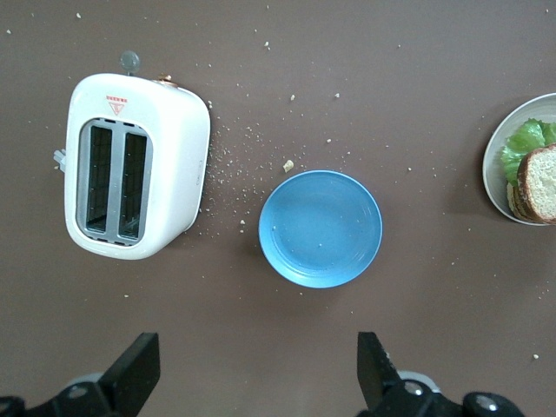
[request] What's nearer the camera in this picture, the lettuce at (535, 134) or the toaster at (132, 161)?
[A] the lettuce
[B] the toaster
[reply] B
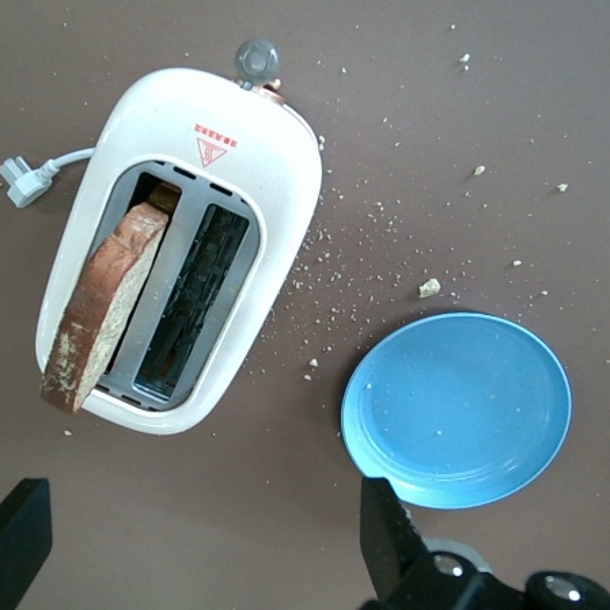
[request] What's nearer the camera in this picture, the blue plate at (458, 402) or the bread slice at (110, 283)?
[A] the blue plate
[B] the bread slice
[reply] B
